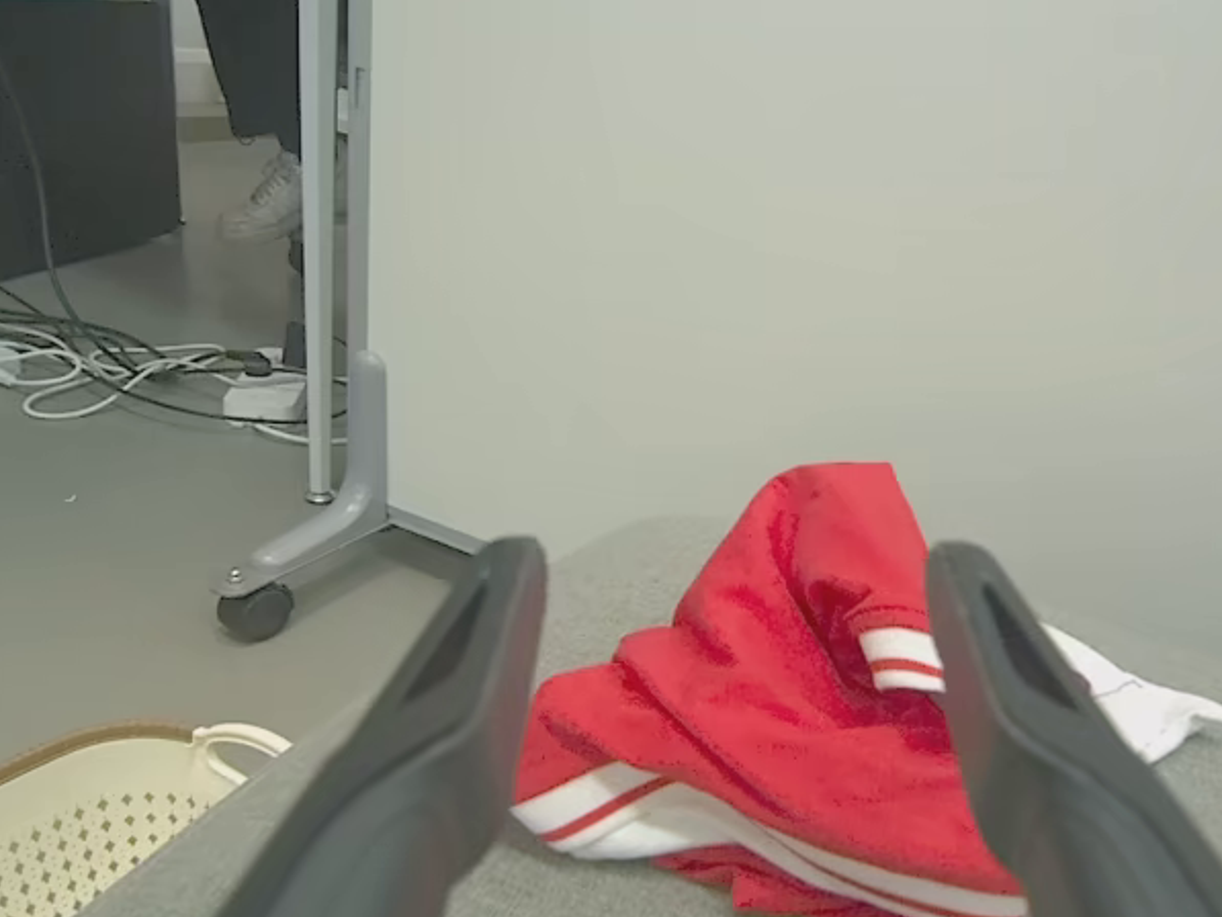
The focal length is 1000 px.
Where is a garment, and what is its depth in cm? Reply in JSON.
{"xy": [768, 733], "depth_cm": 28.4}
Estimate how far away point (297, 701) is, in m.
0.93
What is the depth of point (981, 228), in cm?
75.3
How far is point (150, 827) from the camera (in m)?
0.64
